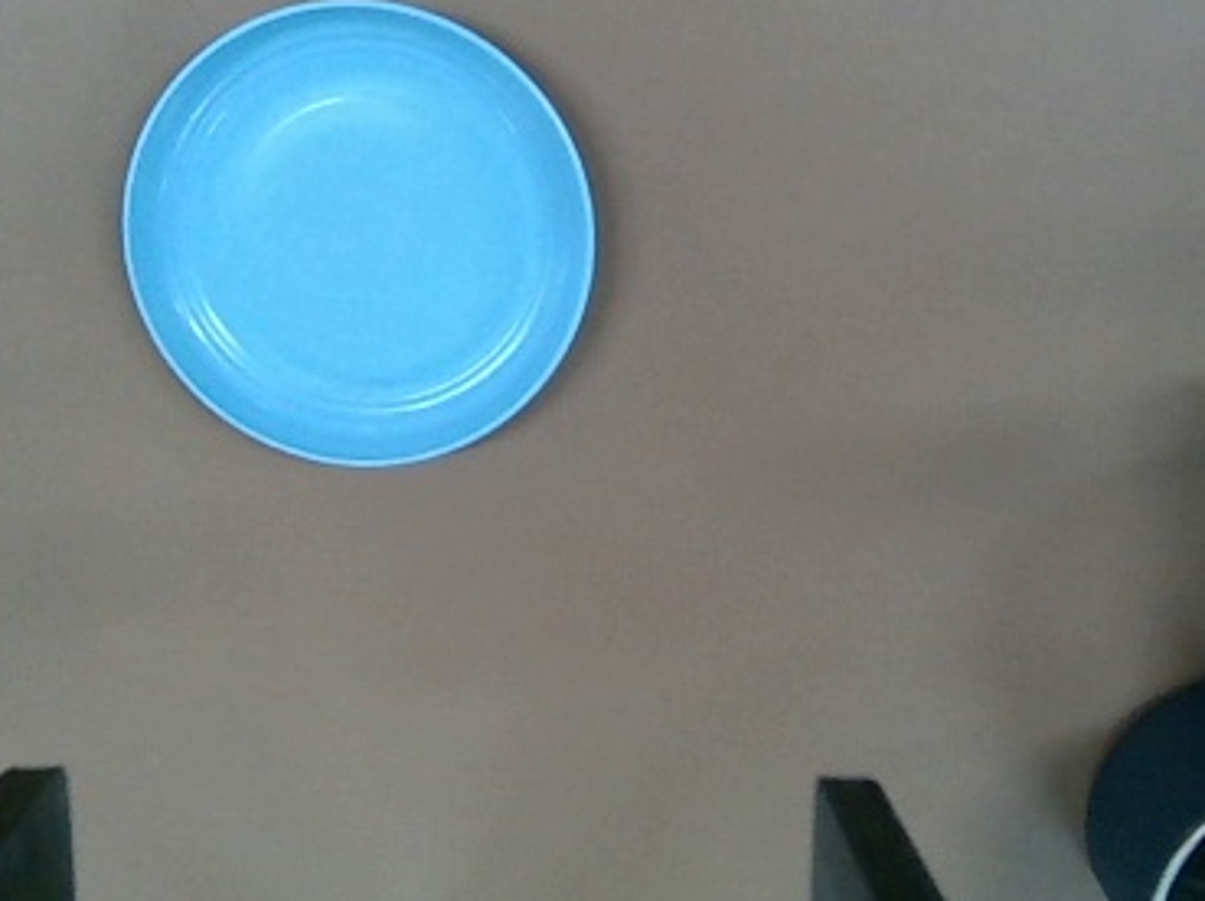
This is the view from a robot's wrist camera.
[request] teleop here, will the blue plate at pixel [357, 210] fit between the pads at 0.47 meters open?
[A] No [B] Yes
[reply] B
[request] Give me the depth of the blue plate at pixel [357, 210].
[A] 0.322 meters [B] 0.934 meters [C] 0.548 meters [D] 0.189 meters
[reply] C
